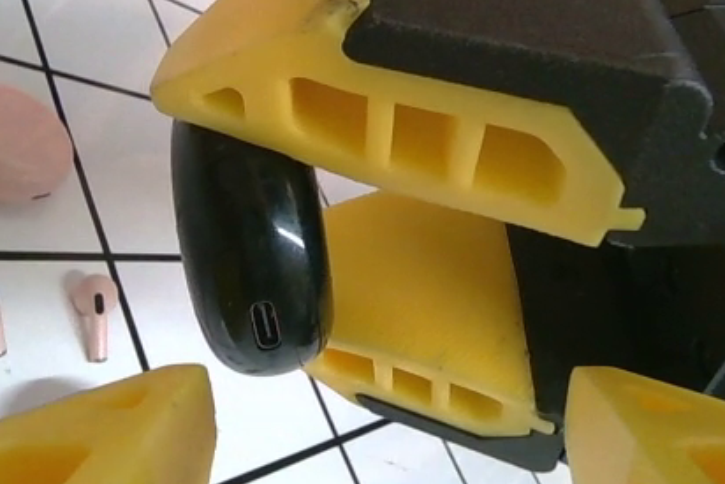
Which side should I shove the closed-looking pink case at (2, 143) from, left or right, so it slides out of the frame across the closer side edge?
right
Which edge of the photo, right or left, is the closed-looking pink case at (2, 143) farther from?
right
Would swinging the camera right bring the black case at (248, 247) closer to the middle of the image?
no
